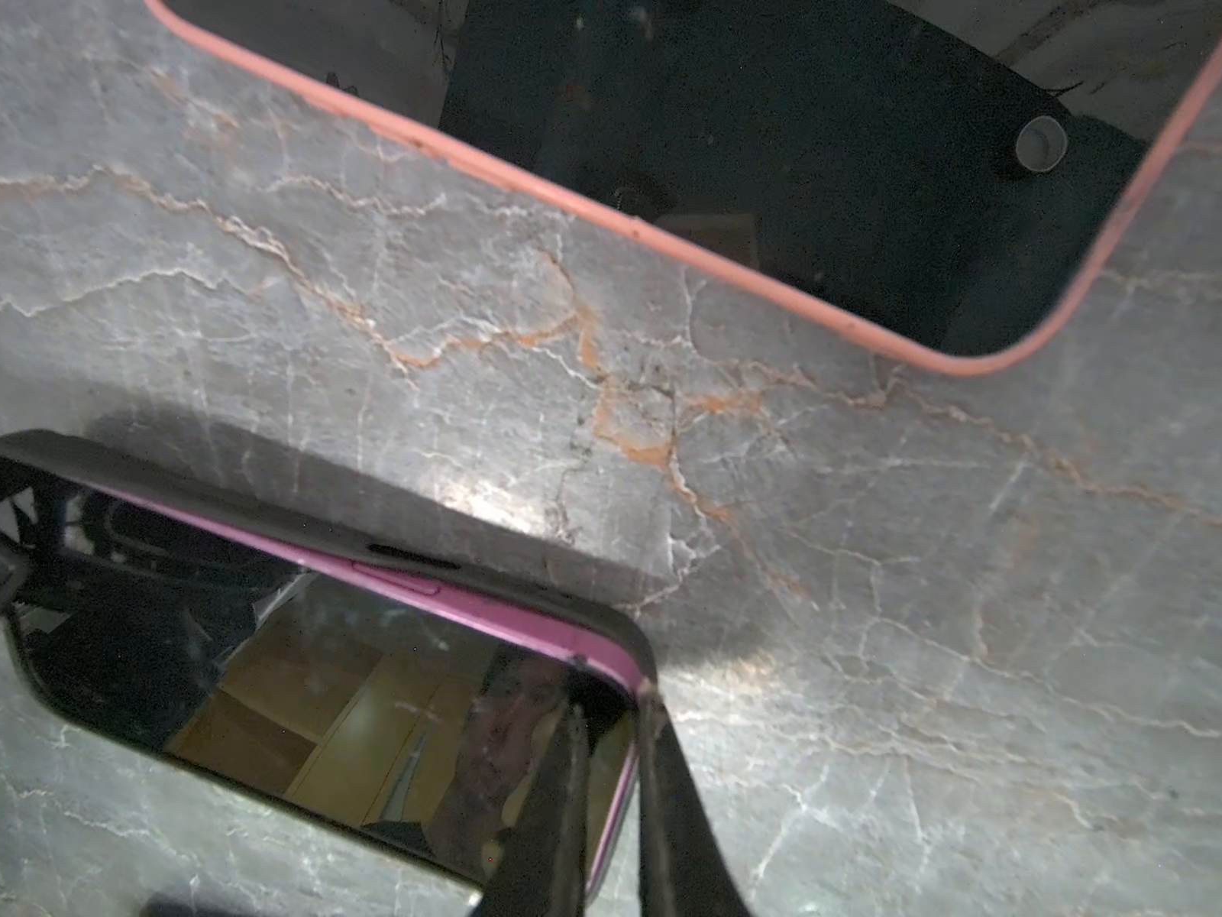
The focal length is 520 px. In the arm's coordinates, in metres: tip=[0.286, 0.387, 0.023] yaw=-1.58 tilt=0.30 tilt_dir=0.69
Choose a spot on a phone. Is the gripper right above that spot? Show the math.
Phone: pixel (863, 166)
Where the gripper would land: (606, 726)
Error right in the picture ≈ 0.036 m
Error up in the picture ≈ 0.088 m
Picture right, in the arm's axes = (cos(yaw), sin(yaw)) = (cos(-1.58), sin(-1.58)) = (-0.009, -1.000)
Picture up, in the arm's axes = (-sin(yaw), cos(yaw)) = (1.000, -0.009)
Move = error right × picture right + error up × picture up = 0.036 × (-0.009, -1.000) + 0.088 × (1.000, -0.009) = (0.088, -0.037) m
Goal = tip + move = (0.286, 0.387) + (0.088, -0.037) = (0.374, 0.350) m
Distance to move = √(0.088² + (-0.037)²) = 0.095 m
Lined up (within 0.02 m)? 0.095 ≥ 0.02, so no
